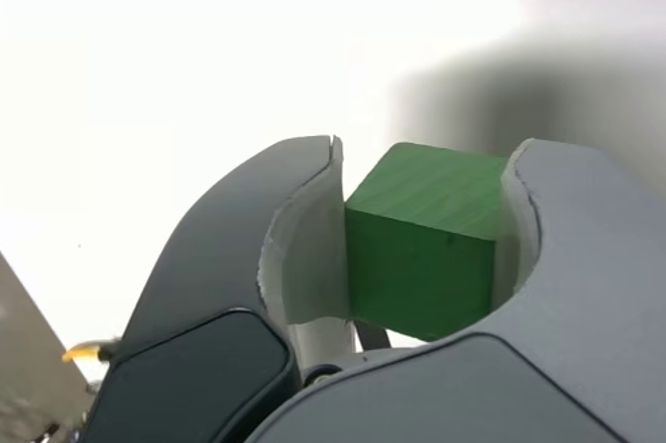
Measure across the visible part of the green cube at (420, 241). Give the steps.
Physical span ≈ 4.8 cm
Edges: (406, 334), (436, 147)
Span in pixels = sqrt((436 - 406)^2 + (334 - 147)^2) = 189 px
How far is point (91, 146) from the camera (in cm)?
31.7
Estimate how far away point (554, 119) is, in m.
0.228
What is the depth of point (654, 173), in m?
0.227
